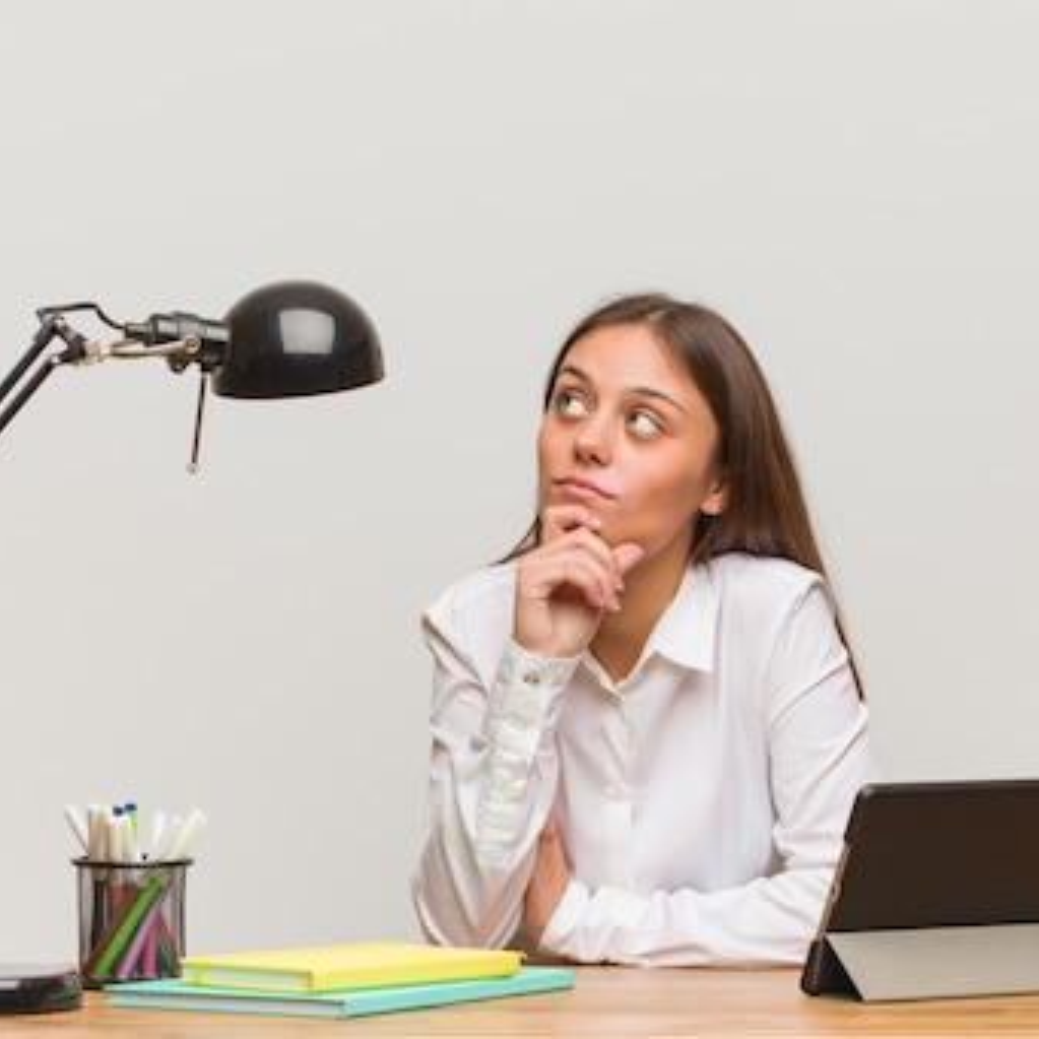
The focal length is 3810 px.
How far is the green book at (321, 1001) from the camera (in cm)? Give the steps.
Opposite edges: (108, 1004), (572, 987)
Physical size ≈ 37.8 cm
Size in the image = √((572 - 108)² + (1004 - 987)²) = 464 px
Distance from the camera = focal length × physical size / size in the image = 3810 × 37.8 / 464 = 310.4 cm
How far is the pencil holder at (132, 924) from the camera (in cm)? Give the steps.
Opposite edges: (131, 863), (131, 982)
Physical size ≈ 10.2 cm
Size in the image = 982 - 863 = 119 px
Distance from the camera = focal length × physical size / size in the image = 3810 × 10.2 / 119 = 326.6 cm
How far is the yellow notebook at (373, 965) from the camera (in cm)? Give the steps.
Opposite edges: (182, 980), (518, 954)
Physical size ≈ 27.9 cm
Size in the image = √((518 - 182)² + (980 - 954)²) = 337 px
Distance from the camera = focal length × physical size / size in the image = 3810 × 27.9 / 337 = 315.4 cm
